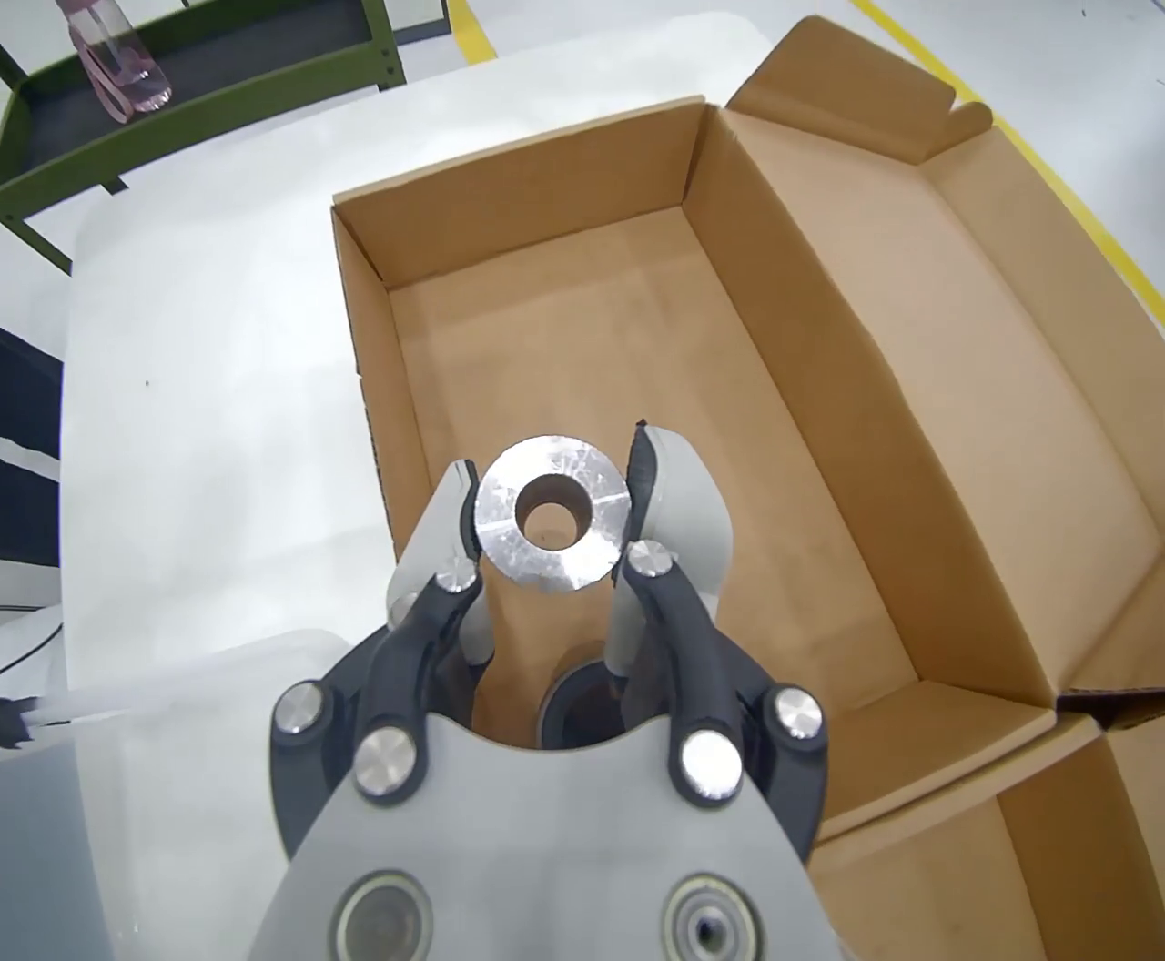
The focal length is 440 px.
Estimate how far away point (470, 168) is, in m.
0.219
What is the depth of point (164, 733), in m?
0.210
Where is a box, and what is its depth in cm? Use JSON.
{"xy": [826, 278], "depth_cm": 18.7}
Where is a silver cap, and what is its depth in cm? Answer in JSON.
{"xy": [798, 712], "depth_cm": 6.9}
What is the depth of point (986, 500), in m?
0.159
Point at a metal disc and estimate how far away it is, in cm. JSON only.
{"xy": [552, 469], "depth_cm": 11.2}
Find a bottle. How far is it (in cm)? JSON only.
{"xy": [127, 81], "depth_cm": 61.0}
